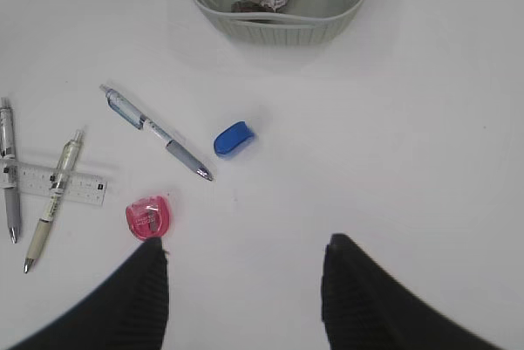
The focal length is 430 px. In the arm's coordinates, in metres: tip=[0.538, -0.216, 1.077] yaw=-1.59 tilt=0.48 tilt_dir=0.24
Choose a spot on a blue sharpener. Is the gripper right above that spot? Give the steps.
Blue sharpener: at (234, 138)
Spot straight below the gripper: (277, 195)
Error right in the picture ≈ -0.037 m
Error up in the picture ≈ 0.052 m
Picture right, in the arm's axes = (cos(yaw), sin(yaw)) = (cos(-1.59), sin(-1.59)) = (-0.019, -1.000)
Picture up, in the arm's axes = (-sin(yaw), cos(yaw)) = (1.000, -0.019)
Move = error right × picture right + error up × picture up = -0.037 × (-0.019, -1.000) + 0.052 × (1.000, -0.019) = (0.053, 0.036) m
New position = tip + move = (0.538, -0.216) + (0.053, 0.036) = (0.591, -0.180) m
Length of the move = √(0.053² + 0.036²) = 0.064 m
Lined up (within 0.02 m)? 0.064 ≥ 0.02, so no
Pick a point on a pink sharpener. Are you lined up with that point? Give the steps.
Pink sharpener: at (148, 217)
Spot straight below the gripper: (277, 195)
Error right in the picture ≈ -0.123 m
Error up in the picture ≈ -0.021 m
Picture right, in the arm's axes = (cos(yaw), sin(yaw)) = (cos(-1.59), sin(-1.59)) = (-0.019, -1.000)
Picture up, in the arm's axes = (-sin(yaw), cos(yaw)) = (1.000, -0.019)
Move = error right × picture right + error up × picture up = -0.123 × (-0.019, -1.000) + (-0.021) × (1.000, -0.019) = (-0.019, 0.123) m
New position = tip + move = (0.538, -0.216) + (-0.019, 0.123) = (0.519, -0.093) m
Length of the move = √((-0.019)² + 0.123²) = 0.124 m
Lined up (within 0.02 m)? 0.124 ≥ 0.02, so no
